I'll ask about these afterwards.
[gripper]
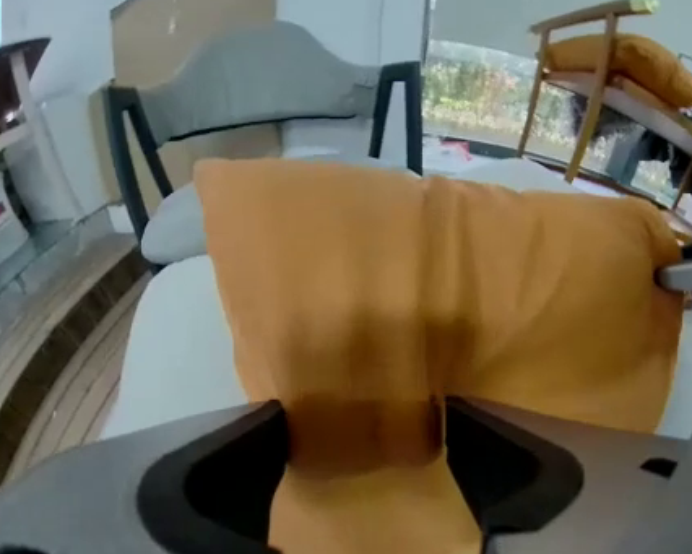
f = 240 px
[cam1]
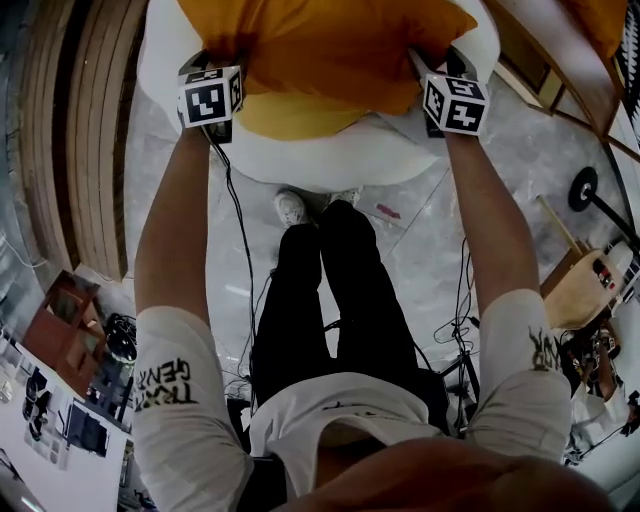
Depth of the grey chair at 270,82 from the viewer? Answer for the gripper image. 19.5 inches.
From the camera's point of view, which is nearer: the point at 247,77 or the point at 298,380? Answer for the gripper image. The point at 298,380.
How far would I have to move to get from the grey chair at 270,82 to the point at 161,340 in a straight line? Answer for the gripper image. 23.7 inches.
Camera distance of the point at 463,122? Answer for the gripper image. 31.0 inches.
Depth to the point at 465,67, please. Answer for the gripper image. 24.9 inches.
